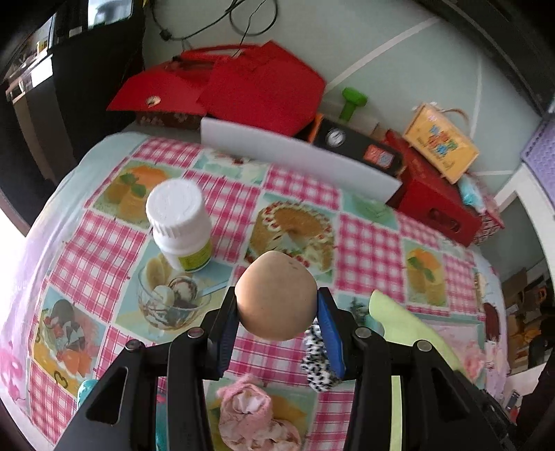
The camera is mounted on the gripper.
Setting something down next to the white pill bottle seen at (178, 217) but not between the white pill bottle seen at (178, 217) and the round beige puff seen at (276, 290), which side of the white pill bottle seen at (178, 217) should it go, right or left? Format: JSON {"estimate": "left"}
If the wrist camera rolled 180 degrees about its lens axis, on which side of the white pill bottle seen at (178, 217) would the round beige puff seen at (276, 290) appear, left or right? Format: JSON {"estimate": "left"}
